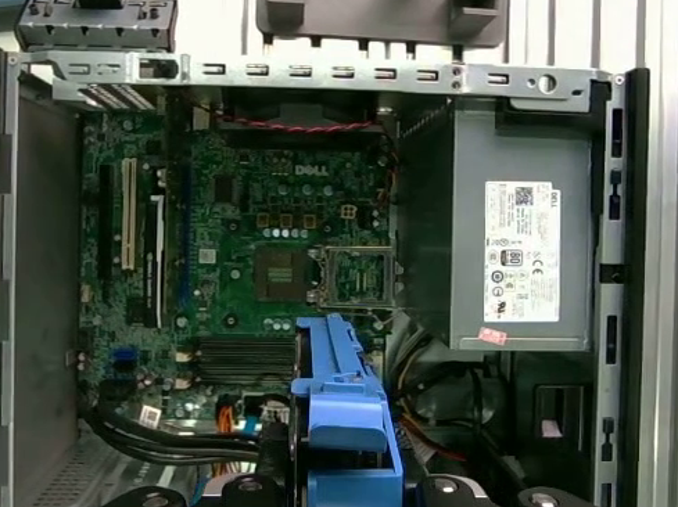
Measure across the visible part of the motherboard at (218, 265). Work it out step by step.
Real span ≈ 24.4 cm
Endpoints: (82, 263), (394, 269)
Apparent span = √((394 − 82)² + (269 − 263)²) = 312 px
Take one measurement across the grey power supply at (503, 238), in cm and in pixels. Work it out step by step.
Real span ≈ 12.2 cm
Endpoints: (501, 345), (506, 123)
Apparent span = √((506 − 501)² + (345 − 123)²) = 222 px
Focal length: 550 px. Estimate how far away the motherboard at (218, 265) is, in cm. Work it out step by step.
Distance from the camera = focal length × real span / apparent span = 550 × 24.4 / 312 = 43.0 cm
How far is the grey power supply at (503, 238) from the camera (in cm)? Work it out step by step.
Distance from the camera = focal length × real span / apparent span = 550 × 12.2 / 222 = 30.2 cm
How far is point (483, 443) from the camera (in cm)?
43.1
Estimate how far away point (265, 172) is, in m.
0.437
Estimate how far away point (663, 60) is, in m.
0.465
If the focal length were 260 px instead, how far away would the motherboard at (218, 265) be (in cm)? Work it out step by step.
Distance from the camera = focal length × real span / apparent span = 260 × 24.4 / 312 = 20.3 cm
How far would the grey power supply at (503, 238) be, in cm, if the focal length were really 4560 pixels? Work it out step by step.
Distance from the camera = focal length × real span / apparent span = 4560 × 12.2 / 222 = 250.6 cm
